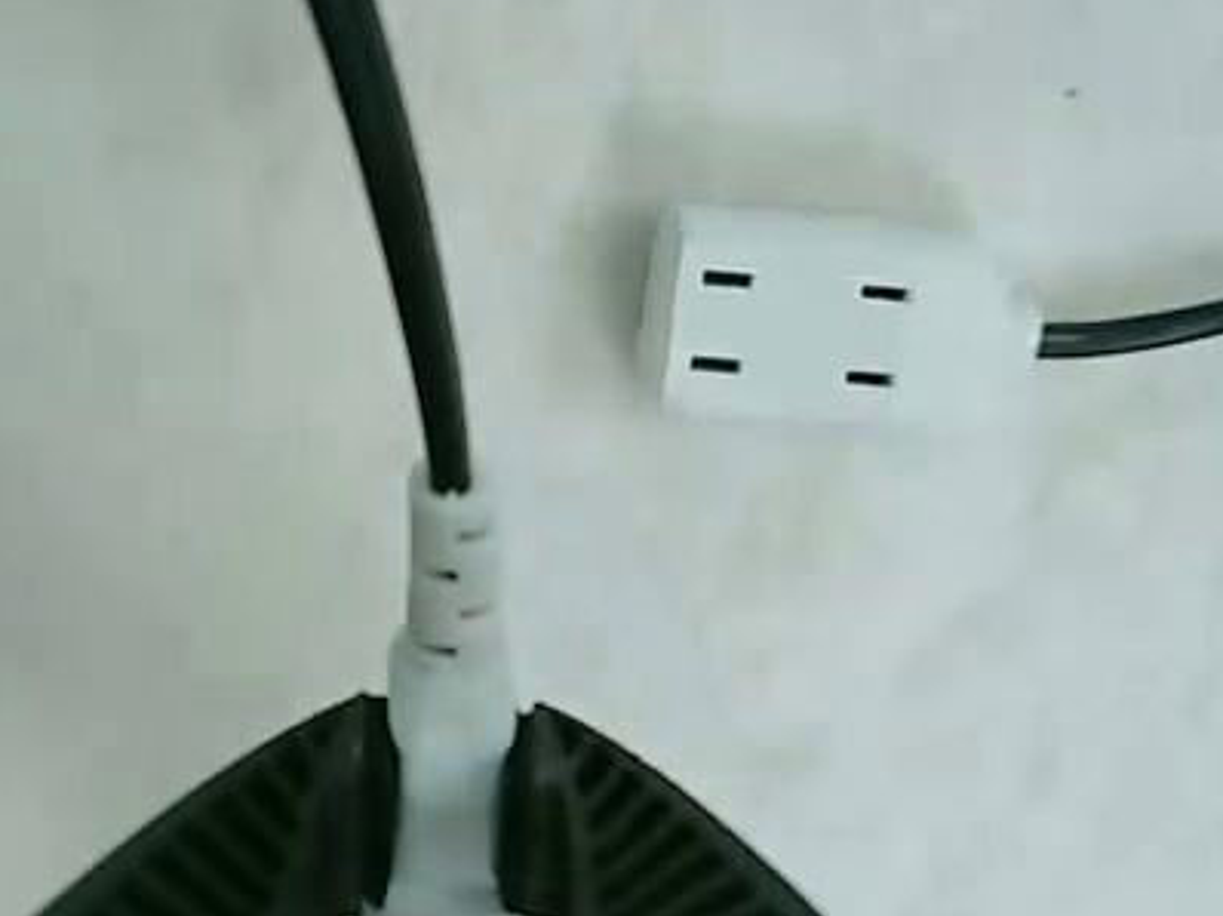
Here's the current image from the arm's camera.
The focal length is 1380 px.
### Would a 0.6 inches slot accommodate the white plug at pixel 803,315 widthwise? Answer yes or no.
No

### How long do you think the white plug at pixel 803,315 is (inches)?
I'd guess 2.2 inches.

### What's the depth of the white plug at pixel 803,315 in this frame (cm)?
It's about 19.3 centimeters away.

